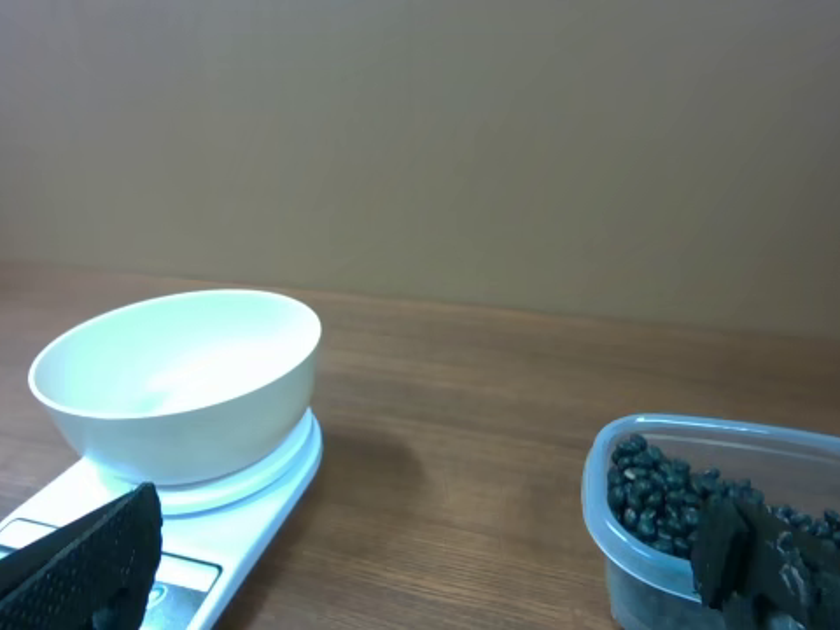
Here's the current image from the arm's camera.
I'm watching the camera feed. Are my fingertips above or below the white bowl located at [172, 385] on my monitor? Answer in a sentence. The fingertips appear below the white bowl located at [172, 385] in the photo.
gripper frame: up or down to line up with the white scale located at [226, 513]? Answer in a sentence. For pointing at the white scale located at [226, 513], the required vertical shift in the tool frame is down.
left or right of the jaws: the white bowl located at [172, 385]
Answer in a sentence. Measured against the claw, the white bowl located at [172, 385] lies left.
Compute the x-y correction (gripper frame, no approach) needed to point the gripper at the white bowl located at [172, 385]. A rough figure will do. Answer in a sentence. The alignment correction needed for the white bowl located at [172, 385] in the tool frame is 19 cm to the left and 14 cm down.
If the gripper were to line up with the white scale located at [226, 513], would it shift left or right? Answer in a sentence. Aligning the TCP with the white scale located at [226, 513] requires a shift to the left.
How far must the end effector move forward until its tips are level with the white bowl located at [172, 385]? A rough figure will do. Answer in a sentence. The fingertips would draw even with the white bowl located at [172, 385] after a forward move of 27 cm.
